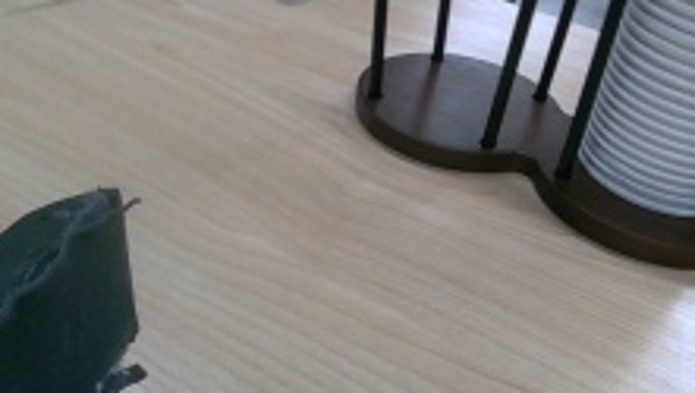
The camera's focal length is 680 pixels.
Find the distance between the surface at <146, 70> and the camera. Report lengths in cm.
roughly 37.0 centimeters
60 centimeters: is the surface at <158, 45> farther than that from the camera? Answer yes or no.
no
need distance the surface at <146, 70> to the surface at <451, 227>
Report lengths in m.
roughly 0.192 meters
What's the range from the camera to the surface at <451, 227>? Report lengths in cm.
roughly 28.3 centimeters
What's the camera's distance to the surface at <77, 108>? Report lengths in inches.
roughly 13.0 inches
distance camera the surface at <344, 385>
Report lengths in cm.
roughly 21.4 centimeters
